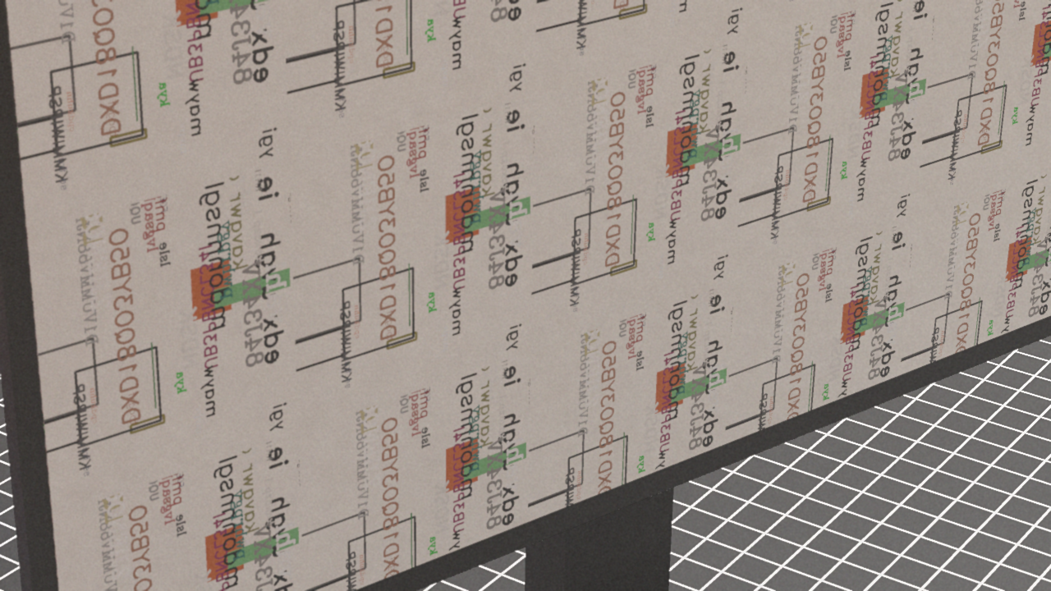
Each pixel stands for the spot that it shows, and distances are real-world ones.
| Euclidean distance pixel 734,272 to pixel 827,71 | 84 millimetres |
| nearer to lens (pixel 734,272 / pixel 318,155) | pixel 318,155 |
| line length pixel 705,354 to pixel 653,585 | 107 millimetres |
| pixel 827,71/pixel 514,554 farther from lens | pixel 514,554 |
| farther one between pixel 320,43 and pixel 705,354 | pixel 705,354 |
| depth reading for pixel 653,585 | 937 millimetres |
